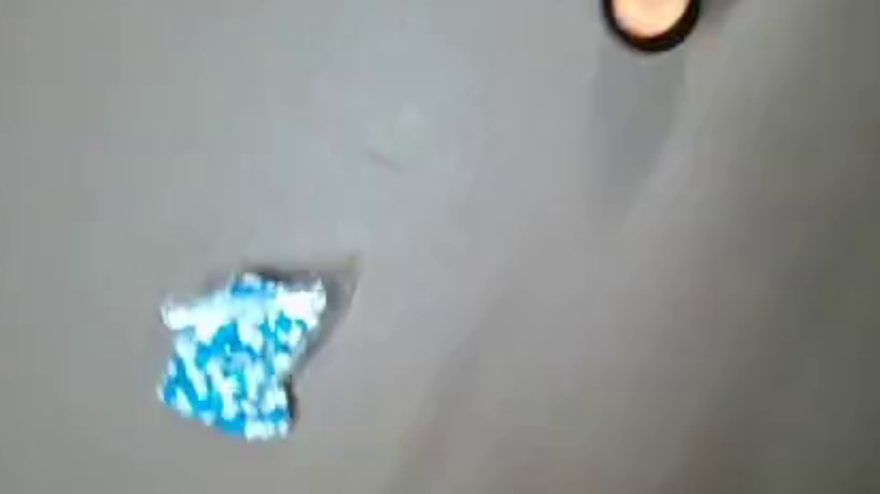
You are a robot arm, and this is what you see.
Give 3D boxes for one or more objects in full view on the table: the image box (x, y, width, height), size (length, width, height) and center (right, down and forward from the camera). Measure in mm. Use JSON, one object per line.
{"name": "blue and white packet", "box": [160, 273, 172, 168], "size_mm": [115, 88, 21], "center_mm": [-119, 59, 522]}

